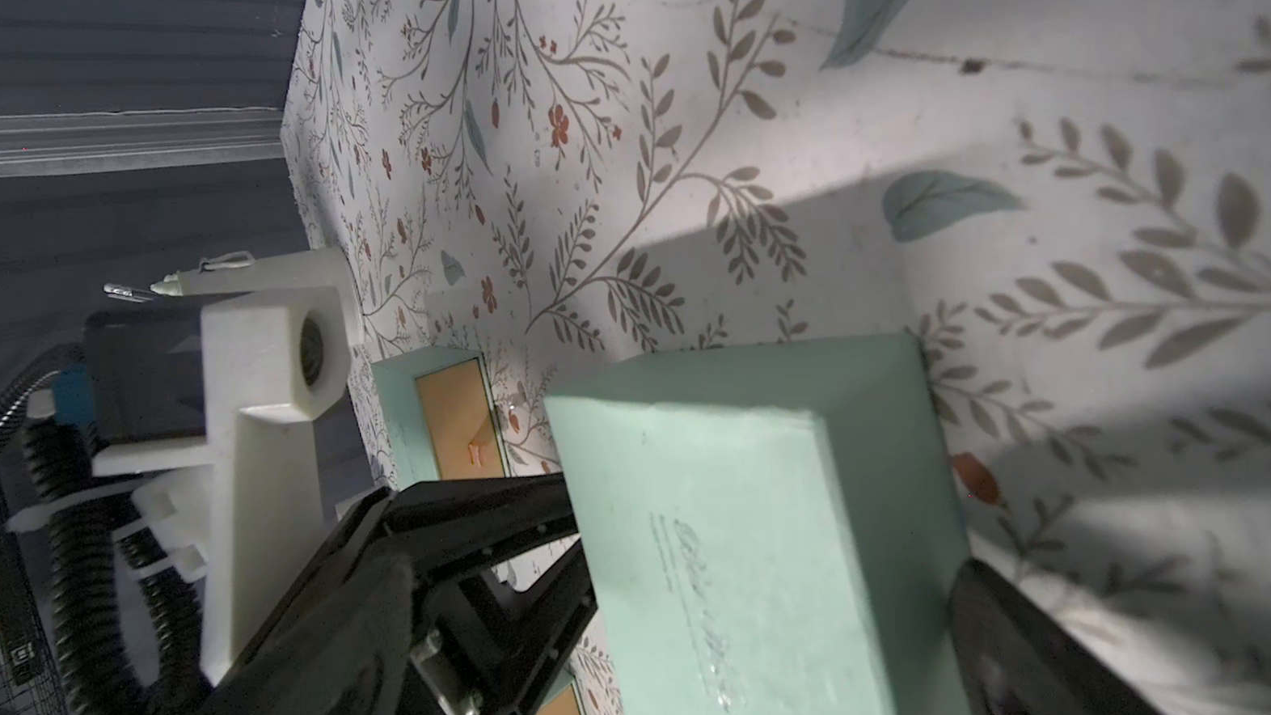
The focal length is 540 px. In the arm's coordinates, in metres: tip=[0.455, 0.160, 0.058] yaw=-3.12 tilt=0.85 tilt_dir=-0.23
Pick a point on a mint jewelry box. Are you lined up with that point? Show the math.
Mint jewelry box: at (758, 470)
Spot straight below the gripper: (720, 566)
Error right in the image ≈ 0.007 m
Error up in the image ≈ 0.023 m
Image right, in the arm's axes = (cos(yaw), sin(yaw)) = (cos(-3.12), sin(-3.12)) = (-1.000, -0.022)
Image up, in the arm's axes = (-sin(yaw), cos(yaw)) = (0.022, -1.000)
Move = error right · image right + error up · image up = 0.007 · (-1.000, -0.022) + 0.023 · (0.022, -1.000) = (-0.006, -0.023) m
New position = tip + move = (0.455, 0.160) + (-0.006, -0.023) = (0.449, 0.137) m
Distance to move = √((-0.006)² + (-0.023)²) = 0.024 m
Lined up (within 0.02 m)? 0.024 ≥ 0.02, so no
